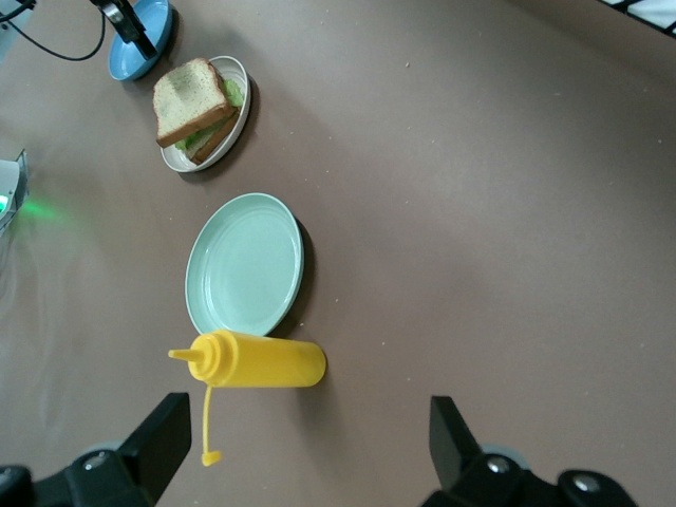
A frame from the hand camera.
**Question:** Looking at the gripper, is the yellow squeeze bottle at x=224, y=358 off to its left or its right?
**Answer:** Left!

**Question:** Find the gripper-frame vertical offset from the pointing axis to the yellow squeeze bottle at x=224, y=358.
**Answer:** 4 cm down.

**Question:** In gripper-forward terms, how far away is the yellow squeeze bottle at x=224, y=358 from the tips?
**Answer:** About 16 cm.

